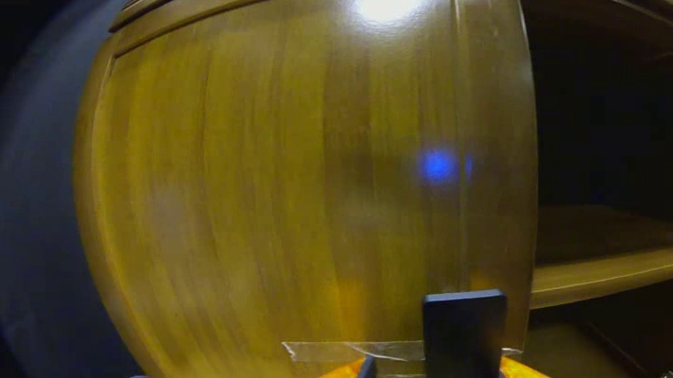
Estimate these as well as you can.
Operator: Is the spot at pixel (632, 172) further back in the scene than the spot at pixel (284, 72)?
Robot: yes
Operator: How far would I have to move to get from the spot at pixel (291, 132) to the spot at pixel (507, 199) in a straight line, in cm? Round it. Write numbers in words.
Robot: nine centimetres
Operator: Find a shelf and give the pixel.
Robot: (628, 248)
